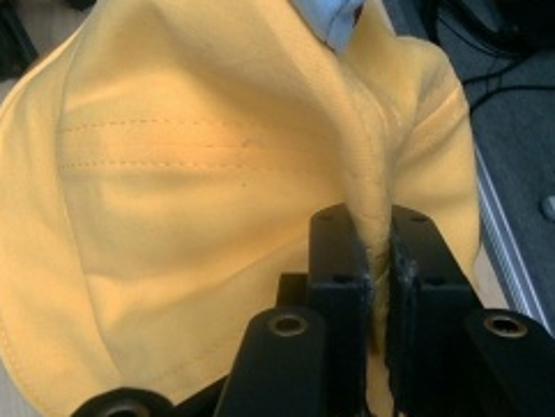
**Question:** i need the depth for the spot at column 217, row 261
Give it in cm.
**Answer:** 14.5

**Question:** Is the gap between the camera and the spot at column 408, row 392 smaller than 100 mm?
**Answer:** yes

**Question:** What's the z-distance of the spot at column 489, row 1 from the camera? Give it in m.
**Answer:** 1.622

